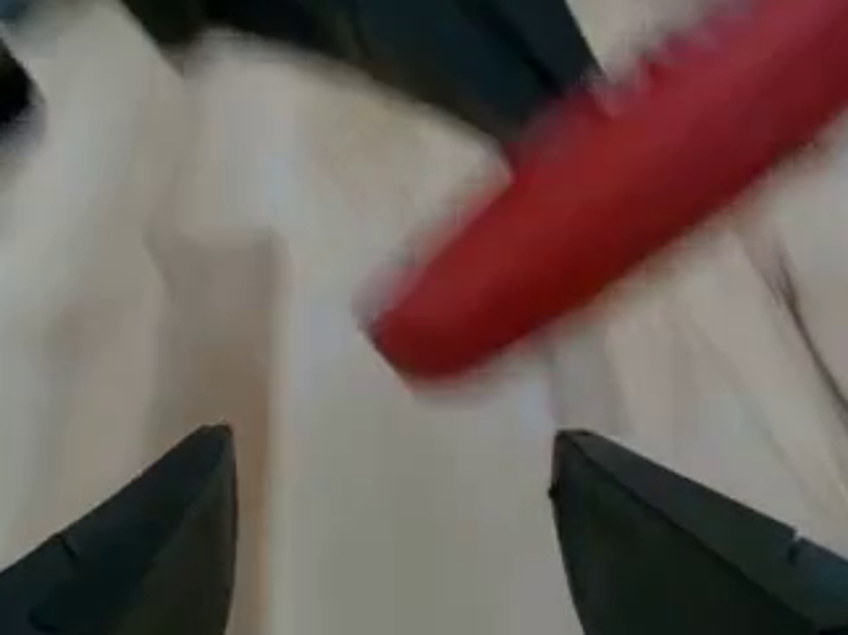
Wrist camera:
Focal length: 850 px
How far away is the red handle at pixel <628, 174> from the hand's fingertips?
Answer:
Around 1.8 inches, I'd say.
